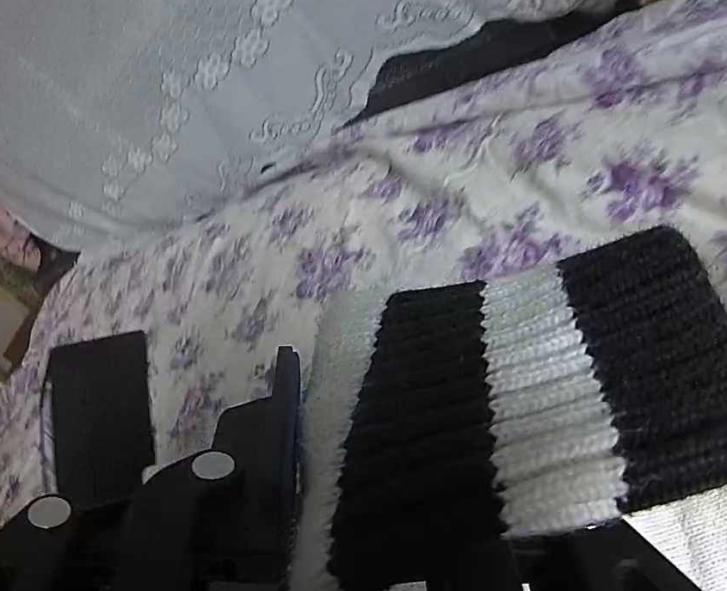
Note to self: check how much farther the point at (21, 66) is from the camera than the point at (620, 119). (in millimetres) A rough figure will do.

Approximately 327 mm.

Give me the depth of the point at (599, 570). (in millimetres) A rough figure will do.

It's 59 mm away.

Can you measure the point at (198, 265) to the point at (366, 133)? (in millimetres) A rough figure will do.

My estimate is 244 mm.

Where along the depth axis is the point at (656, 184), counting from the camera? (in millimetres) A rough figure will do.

About 245 mm.

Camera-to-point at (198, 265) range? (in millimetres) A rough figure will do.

Around 575 mm.

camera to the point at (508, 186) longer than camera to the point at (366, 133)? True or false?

false

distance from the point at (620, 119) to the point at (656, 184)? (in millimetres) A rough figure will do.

53 mm or so.

